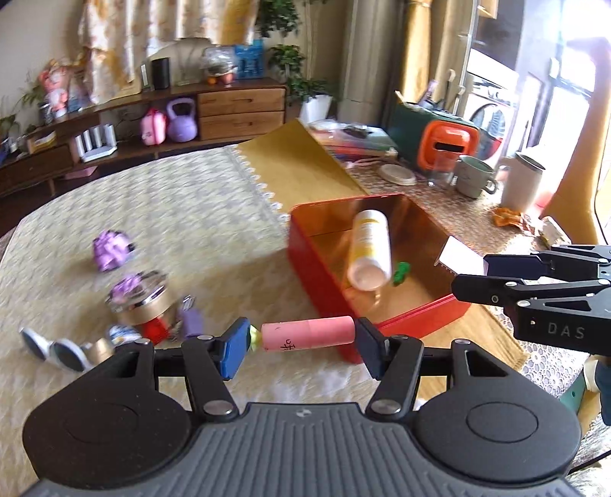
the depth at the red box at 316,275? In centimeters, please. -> Somewhere near 28.4 cm.
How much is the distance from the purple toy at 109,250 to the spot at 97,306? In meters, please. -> Close to 0.070 m.
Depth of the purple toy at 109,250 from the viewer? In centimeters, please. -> I'd say 29.6 cm.
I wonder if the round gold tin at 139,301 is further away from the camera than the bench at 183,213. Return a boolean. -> false
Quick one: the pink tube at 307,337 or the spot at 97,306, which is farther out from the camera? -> the spot at 97,306
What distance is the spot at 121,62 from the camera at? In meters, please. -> 1.167 m, roughly.
